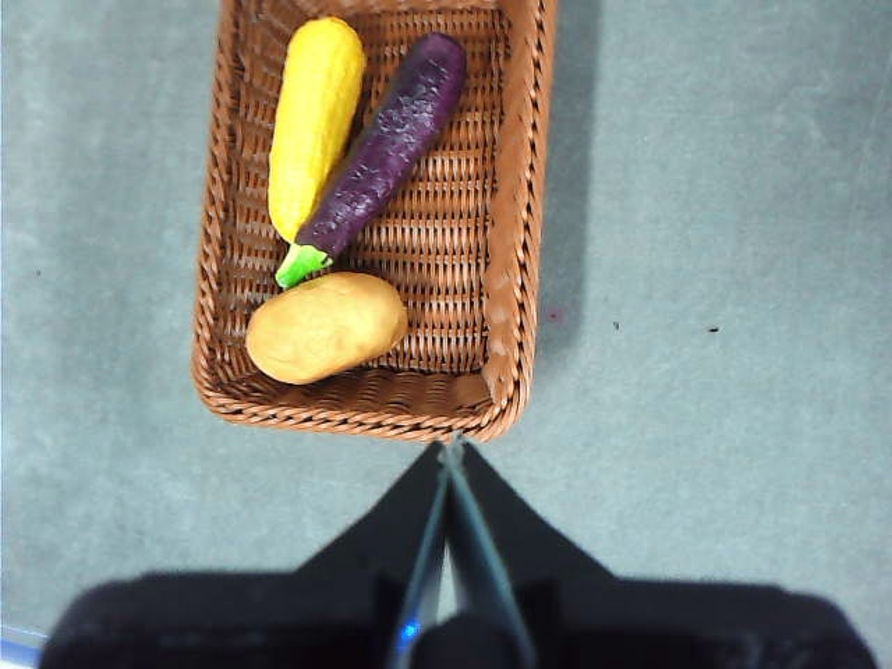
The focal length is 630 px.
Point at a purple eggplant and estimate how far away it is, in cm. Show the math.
Pixel: (420, 101)
Opposite edges: (315, 269), (455, 42)
Apparent size = √((455 - 315)² + (269 - 42)²) = 267 px
Real size ≈ 14.8 cm
Distance from the camera = focal length × real size / apparent size = 630 × 14.8 / 267 = 34.9 cm
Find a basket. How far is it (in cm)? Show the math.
Pixel: (453, 243)
Opposite edges: (205, 203), (539, 223)
Apparent size = √((539 - 205)² + (223 - 203)²) = 335 px
Real size ≈ 19.0 cm
Distance from the camera = focal length × real size / apparent size = 630 × 19.0 / 335 = 35.7 cm
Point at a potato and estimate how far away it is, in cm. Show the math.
Pixel: (342, 319)
Opposite edges: (249, 356), (397, 297)
Apparent size = √((397 - 249)² + (356 - 297)²) = 159 px
Real size ≈ 8.7 cm
Distance from the camera = focal length × real size / apparent size = 630 × 8.7 / 159 = 34.5 cm
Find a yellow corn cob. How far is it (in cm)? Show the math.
Pixel: (326, 59)
Opposite edges: (277, 122), (345, 135)
Apparent size = √((345 - 277)² + (135 - 122)²) = 69 px
Real size ≈ 4.0 cm
Distance from the camera = focal length × real size / apparent size = 630 × 4.0 / 69 = 36.5 cm
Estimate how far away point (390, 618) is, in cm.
6.5
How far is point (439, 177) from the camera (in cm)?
38.8
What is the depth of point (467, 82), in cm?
38.8
